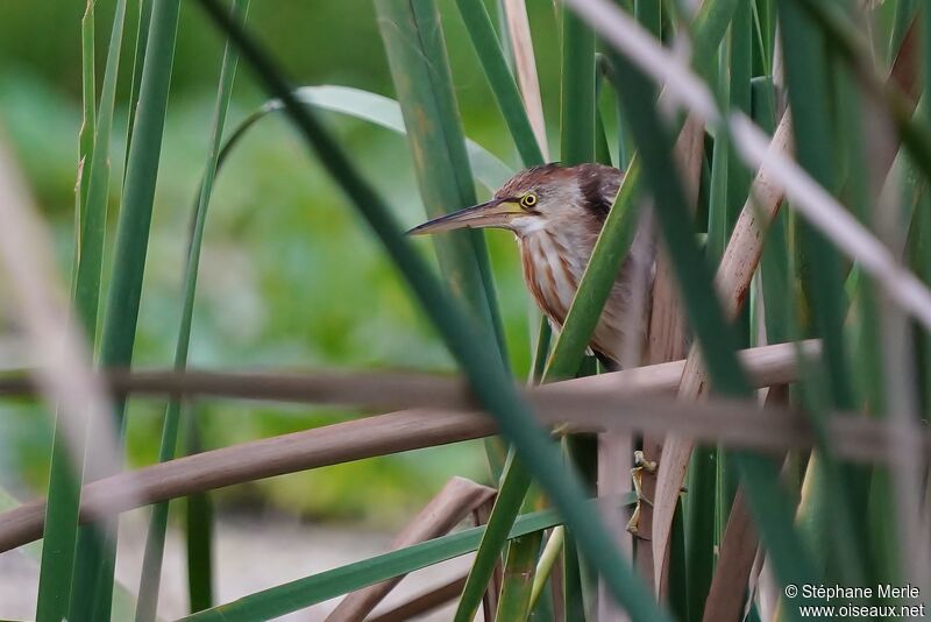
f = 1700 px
Prompt: I need the depth offset of the bird at (x=561, y=245) relative to the spot at (x=804, y=78), please. [centimeters] Number only.
Response: 43.5

Prompt: Not the pixel distance, the real one: how far is the curved grass blade at (x=374, y=115) from the bird at (x=561, y=245) (centimeters)? Number only.
Response: 20.9

Prompt: How far back from the lens is the curved grass blade at (x=374, y=115) (centimeters)? Number only.
Response: 65.1

Prompt: The spot at (x=795, y=73) vs the spot at (x=917, y=262): is the first one farther from the camera?
Response: no

Prompt: Let me know the depth of the spot at (x=540, y=273). [centimeters] Number only.
Response: 84.2

Prompt: Give an estimate of the distance between the spot at (x=540, y=273) and the spot at (x=795, y=73). [centimeters] Number only.
Response: 44.3

